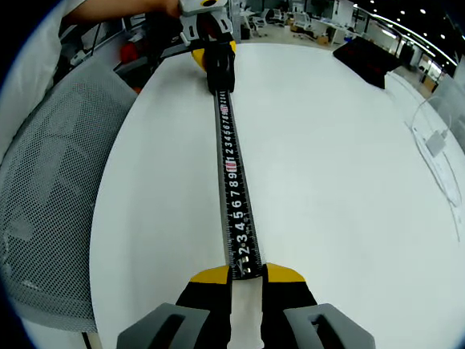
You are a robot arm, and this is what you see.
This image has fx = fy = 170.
Q1. Does the tape measure measure wider than 4.8 cm across? Yes or no?
A1. No.

Q2. How far does the camera sit from the tape measure? Round it.
A2. Roughly 12 cm.

